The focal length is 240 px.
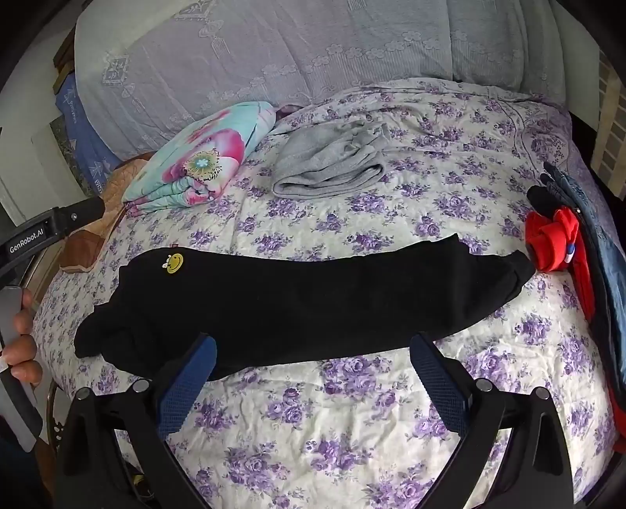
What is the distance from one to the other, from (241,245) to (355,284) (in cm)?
22.1

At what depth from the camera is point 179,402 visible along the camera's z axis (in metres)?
0.07

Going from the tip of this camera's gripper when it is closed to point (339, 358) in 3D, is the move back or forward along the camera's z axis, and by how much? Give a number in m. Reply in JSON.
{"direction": "forward", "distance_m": 0.127}

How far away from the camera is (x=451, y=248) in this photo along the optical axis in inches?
9.69

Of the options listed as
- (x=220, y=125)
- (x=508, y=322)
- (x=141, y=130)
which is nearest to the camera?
(x=508, y=322)

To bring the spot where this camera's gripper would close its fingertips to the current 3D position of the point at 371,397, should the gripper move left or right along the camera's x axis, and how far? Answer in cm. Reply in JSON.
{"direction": "right", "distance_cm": 5.9}

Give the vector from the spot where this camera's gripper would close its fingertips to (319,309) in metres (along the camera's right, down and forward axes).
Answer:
(0.004, 0.016, 0.164)

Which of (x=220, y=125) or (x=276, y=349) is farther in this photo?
(x=220, y=125)

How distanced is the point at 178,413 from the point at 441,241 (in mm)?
297

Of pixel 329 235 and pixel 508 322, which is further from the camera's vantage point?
pixel 329 235

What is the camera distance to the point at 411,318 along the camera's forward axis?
0.24m

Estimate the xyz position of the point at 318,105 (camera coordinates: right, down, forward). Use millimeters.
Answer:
(11, -485, 611)

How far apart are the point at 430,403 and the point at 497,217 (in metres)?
0.33

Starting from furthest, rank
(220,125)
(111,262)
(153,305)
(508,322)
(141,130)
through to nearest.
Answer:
(141,130)
(220,125)
(111,262)
(153,305)
(508,322)

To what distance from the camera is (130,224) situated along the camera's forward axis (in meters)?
0.57

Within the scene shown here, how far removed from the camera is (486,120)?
0.41 m

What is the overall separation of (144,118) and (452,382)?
1.19 meters

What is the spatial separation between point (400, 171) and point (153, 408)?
0.52m

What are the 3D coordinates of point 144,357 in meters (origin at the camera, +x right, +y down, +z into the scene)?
(-0.256, 0.137, 0.278)

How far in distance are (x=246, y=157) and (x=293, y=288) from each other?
466mm

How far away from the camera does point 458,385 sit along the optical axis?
0.220 ft

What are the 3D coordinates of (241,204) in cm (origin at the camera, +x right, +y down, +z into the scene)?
(-15.6, -13.3, 49.0)

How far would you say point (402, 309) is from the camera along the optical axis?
24.6 cm

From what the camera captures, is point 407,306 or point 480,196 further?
point 480,196

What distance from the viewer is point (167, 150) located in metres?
0.62

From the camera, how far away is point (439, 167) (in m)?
0.44

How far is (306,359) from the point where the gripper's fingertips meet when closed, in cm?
14.6
